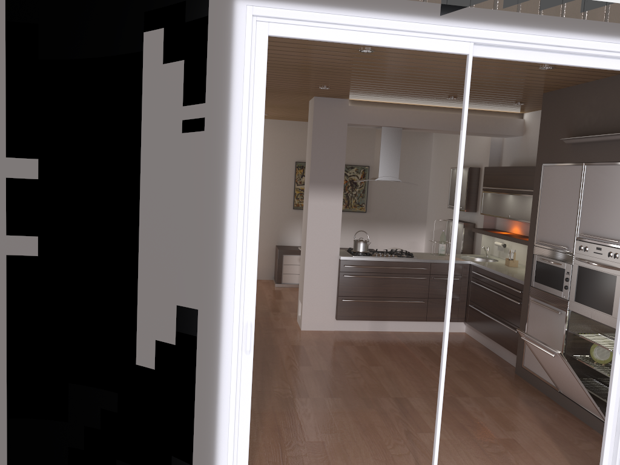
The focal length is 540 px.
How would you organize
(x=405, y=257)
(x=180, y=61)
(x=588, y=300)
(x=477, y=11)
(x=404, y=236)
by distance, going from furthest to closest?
1. (x=404, y=236)
2. (x=405, y=257)
3. (x=588, y=300)
4. (x=477, y=11)
5. (x=180, y=61)

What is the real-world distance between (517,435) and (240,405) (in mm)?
2311

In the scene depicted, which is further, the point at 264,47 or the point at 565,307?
the point at 565,307

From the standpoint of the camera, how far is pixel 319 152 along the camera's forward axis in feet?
20.1

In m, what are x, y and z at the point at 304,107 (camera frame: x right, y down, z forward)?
(-0.08, -1.65, 7.07)

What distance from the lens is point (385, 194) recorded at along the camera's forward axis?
30.6 feet

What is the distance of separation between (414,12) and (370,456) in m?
2.72

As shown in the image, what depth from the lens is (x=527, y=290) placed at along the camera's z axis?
5131 mm

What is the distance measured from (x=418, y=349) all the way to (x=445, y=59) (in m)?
3.23

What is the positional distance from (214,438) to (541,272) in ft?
11.3

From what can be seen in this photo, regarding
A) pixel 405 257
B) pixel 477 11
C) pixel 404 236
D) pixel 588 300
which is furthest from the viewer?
pixel 404 236

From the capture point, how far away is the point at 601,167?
418cm

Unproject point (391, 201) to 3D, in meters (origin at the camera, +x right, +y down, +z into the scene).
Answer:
(1.42, -0.54, 9.34)

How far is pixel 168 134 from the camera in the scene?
8.33ft

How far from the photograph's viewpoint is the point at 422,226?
9.47 m

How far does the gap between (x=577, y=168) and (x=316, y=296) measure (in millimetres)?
3100

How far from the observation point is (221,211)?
103 inches

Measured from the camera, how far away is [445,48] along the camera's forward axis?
2.71 meters

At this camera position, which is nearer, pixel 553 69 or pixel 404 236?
pixel 553 69

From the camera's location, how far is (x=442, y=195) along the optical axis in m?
8.79

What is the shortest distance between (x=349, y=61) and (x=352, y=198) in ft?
17.0

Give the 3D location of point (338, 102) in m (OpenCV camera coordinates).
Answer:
(0.32, -1.47, 6.08)

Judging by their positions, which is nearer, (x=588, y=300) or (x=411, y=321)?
(x=588, y=300)
